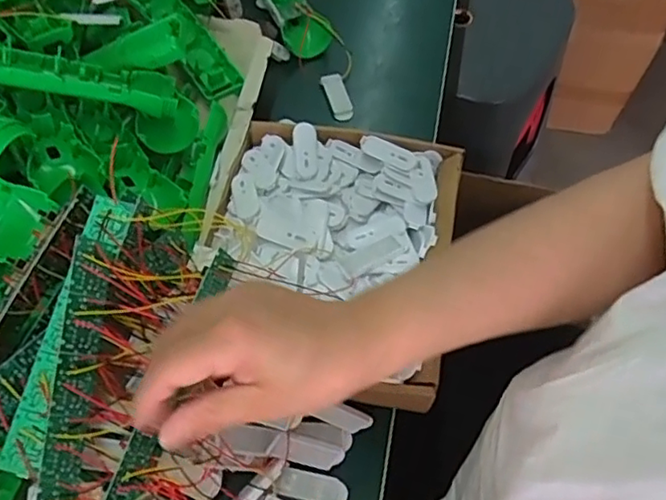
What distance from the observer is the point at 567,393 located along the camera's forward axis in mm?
278

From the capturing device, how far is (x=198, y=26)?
548 mm

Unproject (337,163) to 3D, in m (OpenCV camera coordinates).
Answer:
(0.003, -0.070, 0.503)

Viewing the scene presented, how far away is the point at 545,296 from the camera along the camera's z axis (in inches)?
12.79

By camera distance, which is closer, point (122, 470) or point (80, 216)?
point (122, 470)

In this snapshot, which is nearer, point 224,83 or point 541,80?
point 224,83

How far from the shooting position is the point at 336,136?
1.679 feet

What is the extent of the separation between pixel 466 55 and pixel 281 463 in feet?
2.230

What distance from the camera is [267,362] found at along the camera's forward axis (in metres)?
0.284

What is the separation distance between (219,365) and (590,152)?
4.350 ft

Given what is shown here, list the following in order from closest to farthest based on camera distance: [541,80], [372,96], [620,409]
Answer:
[620,409] → [372,96] → [541,80]

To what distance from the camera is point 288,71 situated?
62.0 centimetres

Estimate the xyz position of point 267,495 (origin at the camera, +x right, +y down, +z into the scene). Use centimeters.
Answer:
(-4.5, 16.7, 41.4)

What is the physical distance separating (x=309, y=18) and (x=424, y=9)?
128mm

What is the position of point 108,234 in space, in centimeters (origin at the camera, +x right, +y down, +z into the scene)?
(-14.0, -1.0, 38.4)

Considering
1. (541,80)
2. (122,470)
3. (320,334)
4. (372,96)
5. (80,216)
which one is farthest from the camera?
(541,80)

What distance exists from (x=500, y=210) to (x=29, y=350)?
637 mm

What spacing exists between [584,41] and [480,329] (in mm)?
930

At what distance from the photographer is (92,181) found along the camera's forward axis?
420 mm

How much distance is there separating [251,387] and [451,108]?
757mm

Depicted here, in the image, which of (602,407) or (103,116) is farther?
(103,116)

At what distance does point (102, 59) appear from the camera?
0.504 meters

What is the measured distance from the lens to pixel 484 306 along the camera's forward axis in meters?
0.326
